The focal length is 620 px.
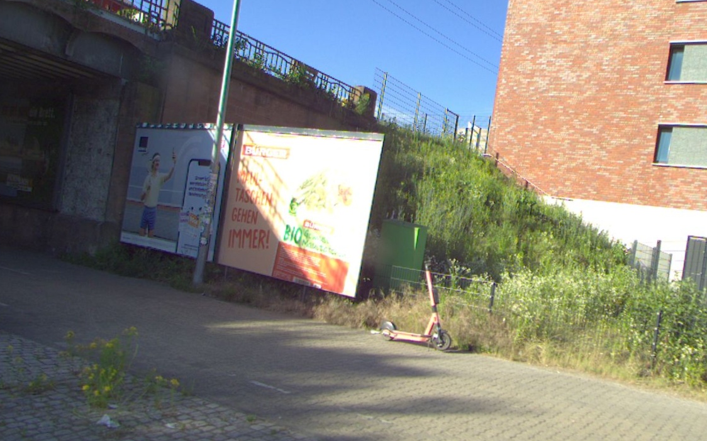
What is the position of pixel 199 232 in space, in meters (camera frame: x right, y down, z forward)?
(-3.09, 0.25, 13.31)

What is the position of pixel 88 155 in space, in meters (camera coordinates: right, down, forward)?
(-6.38, -1.49, 16.48)

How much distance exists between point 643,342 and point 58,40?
526 inches

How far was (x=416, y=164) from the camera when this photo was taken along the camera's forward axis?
64.2 feet

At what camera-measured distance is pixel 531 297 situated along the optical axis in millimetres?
10133

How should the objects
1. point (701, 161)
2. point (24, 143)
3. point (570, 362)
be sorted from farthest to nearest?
point (701, 161) → point (24, 143) → point (570, 362)

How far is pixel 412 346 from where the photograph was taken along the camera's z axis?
340 inches

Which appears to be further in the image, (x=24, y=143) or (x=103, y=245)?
(x=24, y=143)

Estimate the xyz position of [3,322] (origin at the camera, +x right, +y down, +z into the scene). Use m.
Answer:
(-3.90, 1.13, 7.66)

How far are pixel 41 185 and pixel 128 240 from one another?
3811 mm

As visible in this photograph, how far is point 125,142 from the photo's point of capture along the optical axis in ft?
50.8

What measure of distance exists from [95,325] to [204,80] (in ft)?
32.0

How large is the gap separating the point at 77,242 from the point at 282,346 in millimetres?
10093

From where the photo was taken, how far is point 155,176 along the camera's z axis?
574 inches

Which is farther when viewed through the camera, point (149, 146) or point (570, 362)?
point (149, 146)

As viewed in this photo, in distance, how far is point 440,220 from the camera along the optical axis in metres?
15.3

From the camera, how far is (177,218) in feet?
45.4

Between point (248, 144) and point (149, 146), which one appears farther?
point (149, 146)

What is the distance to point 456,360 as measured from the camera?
7.80 m

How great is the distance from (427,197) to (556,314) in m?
7.09

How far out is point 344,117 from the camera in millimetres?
20865

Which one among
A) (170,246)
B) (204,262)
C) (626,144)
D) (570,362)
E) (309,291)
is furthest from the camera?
(626,144)

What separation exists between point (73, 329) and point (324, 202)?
468 cm
